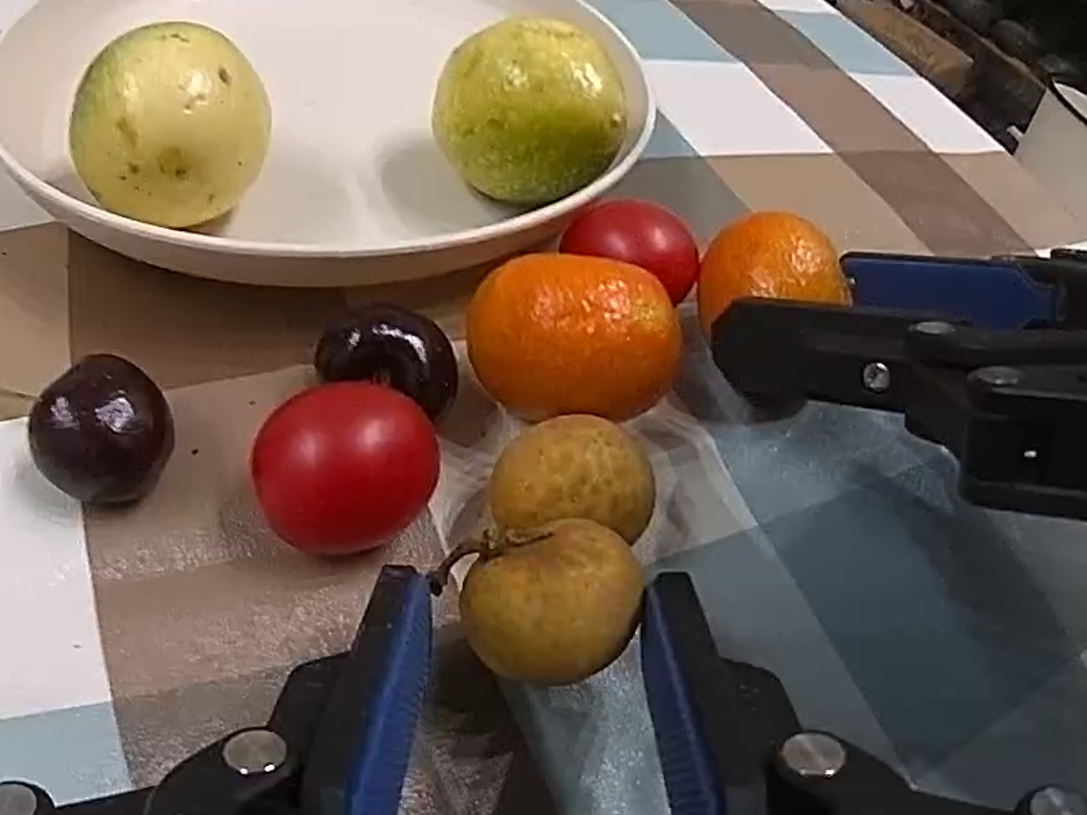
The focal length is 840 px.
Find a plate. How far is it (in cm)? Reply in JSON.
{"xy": [312, 259], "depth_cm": 18.4}
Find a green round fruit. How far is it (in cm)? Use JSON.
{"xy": [529, 109], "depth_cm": 21.8}
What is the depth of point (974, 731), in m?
0.166
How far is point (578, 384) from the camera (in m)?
0.177
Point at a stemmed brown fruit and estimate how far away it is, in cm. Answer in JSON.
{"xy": [550, 599], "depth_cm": 12.8}
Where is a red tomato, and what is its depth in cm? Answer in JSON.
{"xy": [346, 468], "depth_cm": 15.2}
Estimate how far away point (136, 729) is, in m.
0.134
